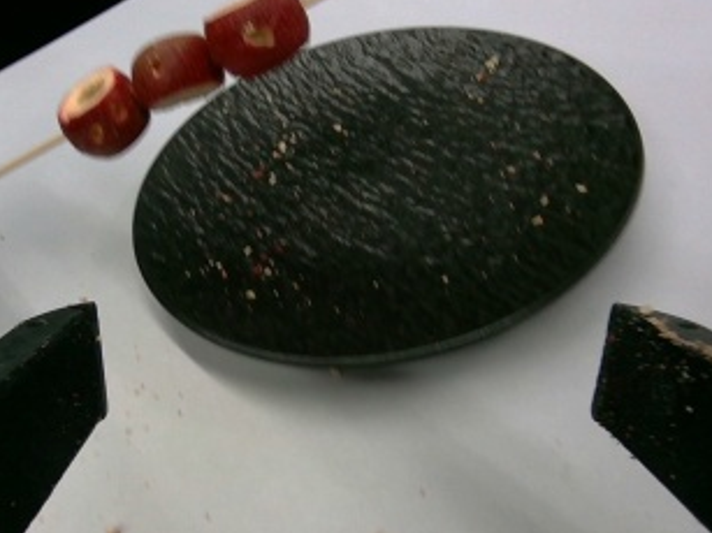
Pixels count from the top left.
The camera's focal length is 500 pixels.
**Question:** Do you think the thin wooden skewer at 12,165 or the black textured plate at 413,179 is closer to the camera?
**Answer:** Going with the black textured plate.

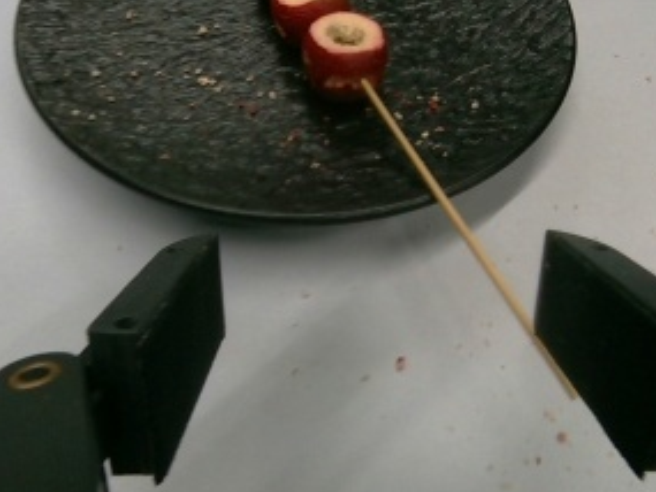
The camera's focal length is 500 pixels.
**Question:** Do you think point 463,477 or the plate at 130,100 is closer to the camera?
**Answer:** Going with point 463,477.

